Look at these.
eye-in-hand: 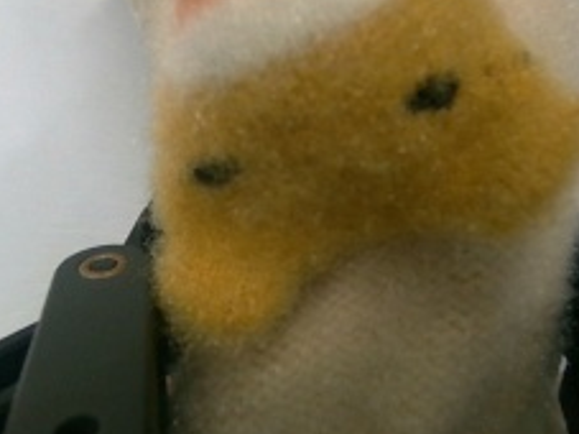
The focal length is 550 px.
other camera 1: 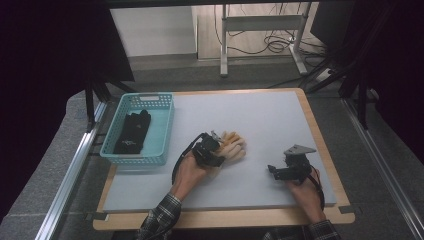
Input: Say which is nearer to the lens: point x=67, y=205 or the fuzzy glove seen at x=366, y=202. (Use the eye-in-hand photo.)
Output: The fuzzy glove seen at x=366, y=202 is closer.
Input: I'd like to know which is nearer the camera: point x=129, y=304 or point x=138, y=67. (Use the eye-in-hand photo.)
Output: Point x=129, y=304 is in front.
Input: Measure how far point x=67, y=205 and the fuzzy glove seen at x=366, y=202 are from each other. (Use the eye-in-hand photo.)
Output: I get 4.0 inches.
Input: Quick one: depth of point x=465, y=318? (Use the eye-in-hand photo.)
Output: Its depth is about 2.7 inches.
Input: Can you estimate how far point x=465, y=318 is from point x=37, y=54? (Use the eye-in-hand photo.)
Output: It comes to 5.3 inches.
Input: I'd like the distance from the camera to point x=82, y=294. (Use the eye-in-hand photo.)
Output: Maybe 2.9 inches.
